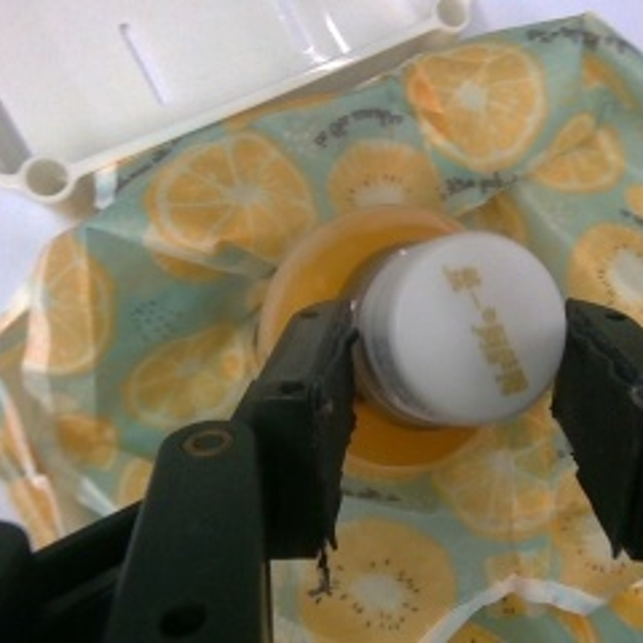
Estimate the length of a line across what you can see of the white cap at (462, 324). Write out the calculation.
Actual size: about 2.9 cm
Edges: (462, 231), (462, 424)
Apparent size = 424 - 231 = 193 px
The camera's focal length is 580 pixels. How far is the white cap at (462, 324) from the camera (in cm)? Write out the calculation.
Distance = focal length * actual size / apparent size = 580 * 2.9 / 193 = 8.7 cm
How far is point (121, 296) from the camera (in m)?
0.177
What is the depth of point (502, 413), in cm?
8.9
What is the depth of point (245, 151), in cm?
17.3
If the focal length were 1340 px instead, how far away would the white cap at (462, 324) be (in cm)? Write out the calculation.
Distance = focal length * actual size / apparent size = 1340 * 2.9 / 193 = 20.1 cm
